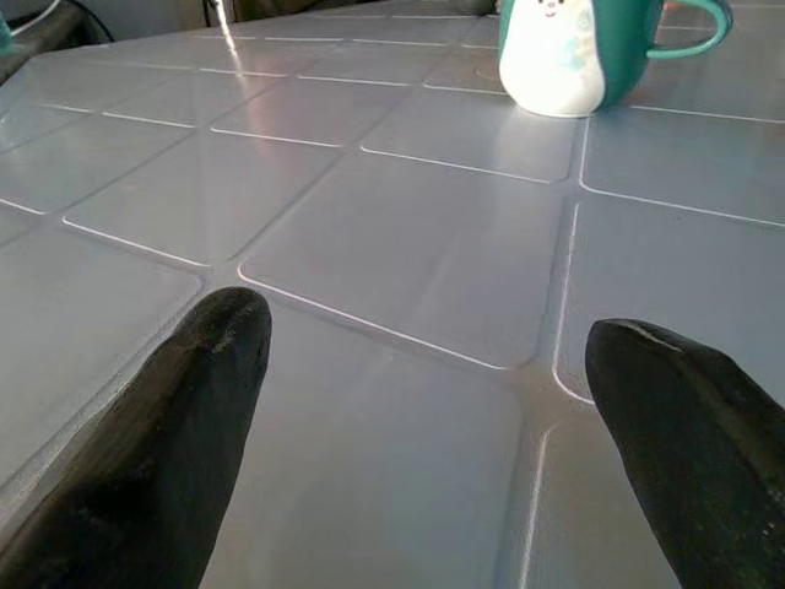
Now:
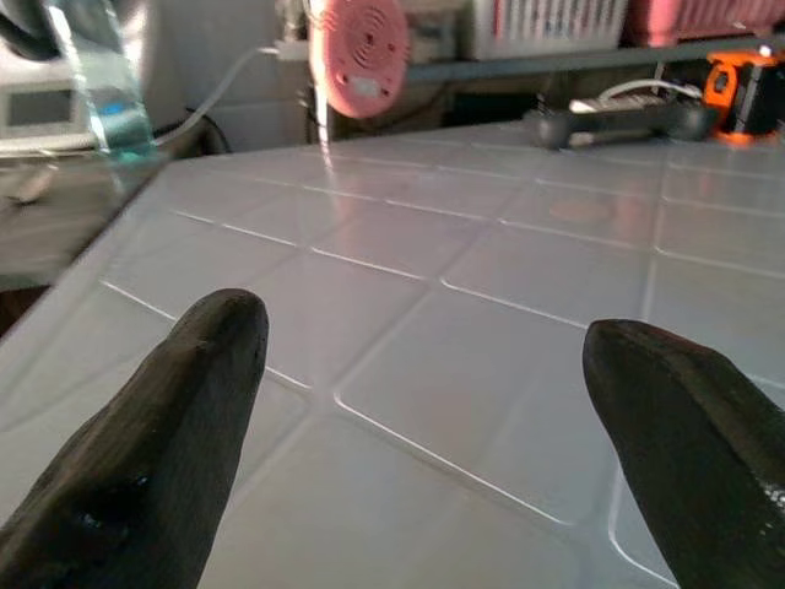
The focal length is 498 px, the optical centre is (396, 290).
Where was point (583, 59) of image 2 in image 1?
out of view
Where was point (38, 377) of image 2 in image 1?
out of view
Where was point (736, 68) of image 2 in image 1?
out of view
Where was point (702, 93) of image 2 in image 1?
out of view
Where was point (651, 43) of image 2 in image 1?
out of view
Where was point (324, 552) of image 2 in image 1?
hidden
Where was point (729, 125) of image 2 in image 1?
out of view
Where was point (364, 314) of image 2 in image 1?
[272, 187]
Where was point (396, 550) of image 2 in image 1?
[310, 419]
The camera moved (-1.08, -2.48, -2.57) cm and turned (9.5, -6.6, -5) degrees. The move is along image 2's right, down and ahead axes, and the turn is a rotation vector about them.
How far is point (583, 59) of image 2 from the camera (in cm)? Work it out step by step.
In image 1: out of view, so can't triangulate
Estimated depth ≈ 68.1 cm
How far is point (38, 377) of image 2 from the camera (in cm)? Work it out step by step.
In image 1: out of view, so can't triangulate
Estimated depth ≈ 23.2 cm
